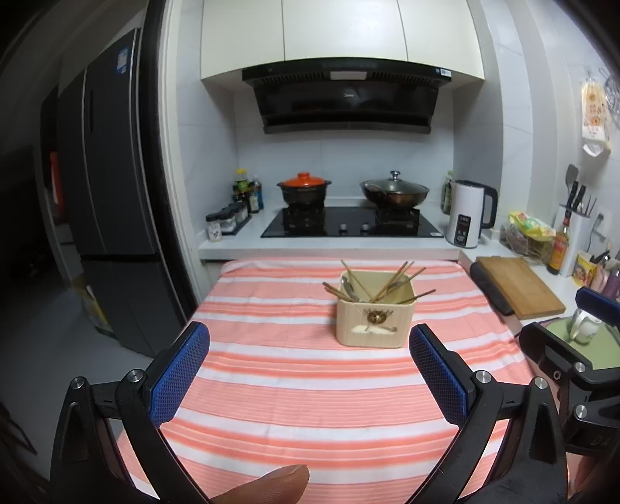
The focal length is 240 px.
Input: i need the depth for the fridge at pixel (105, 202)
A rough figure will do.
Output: 80 cm.
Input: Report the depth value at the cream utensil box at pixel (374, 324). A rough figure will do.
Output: 46 cm.
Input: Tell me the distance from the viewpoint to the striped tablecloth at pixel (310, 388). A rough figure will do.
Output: 41 cm.
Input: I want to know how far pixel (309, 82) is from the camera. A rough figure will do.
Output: 88 cm.
